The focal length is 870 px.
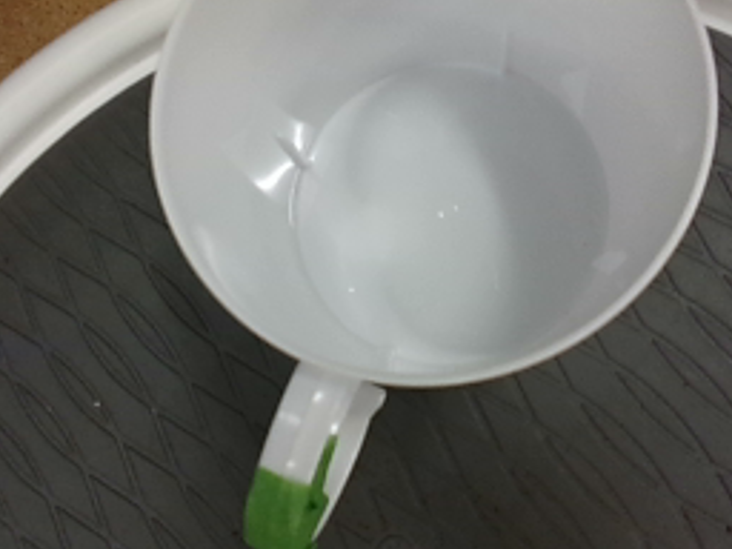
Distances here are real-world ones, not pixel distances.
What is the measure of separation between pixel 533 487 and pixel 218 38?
0.356 feet

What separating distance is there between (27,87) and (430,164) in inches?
3.70

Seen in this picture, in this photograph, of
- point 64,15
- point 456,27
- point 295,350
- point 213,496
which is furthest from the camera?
point 64,15

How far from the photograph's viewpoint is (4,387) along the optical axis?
0.654 feet

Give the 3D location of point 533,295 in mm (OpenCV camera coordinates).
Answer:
(33, 4, 174)

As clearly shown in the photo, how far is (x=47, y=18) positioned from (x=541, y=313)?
1.080ft

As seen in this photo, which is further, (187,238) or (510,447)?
(510,447)

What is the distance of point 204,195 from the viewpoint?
0.128m

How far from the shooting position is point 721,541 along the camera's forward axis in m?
0.173

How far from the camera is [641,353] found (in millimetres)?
182

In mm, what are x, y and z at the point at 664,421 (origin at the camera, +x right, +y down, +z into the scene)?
(60, 30, 178)

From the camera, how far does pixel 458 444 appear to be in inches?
7.23

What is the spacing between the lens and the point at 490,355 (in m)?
0.172

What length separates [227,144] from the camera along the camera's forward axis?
5.58 inches

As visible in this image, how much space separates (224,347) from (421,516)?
56 millimetres

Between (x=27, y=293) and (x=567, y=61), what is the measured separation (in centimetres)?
13.0

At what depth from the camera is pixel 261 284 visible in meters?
0.141

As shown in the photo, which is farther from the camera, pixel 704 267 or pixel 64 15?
pixel 64 15

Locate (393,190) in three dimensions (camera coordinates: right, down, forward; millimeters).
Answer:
(6, -18, 184)

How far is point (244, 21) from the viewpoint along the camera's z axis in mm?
134

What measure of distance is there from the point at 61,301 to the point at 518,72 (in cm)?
11.4

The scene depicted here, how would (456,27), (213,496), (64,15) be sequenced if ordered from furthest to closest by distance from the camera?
1. (64,15)
2. (213,496)
3. (456,27)

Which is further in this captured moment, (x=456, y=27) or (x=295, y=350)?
(x=456, y=27)
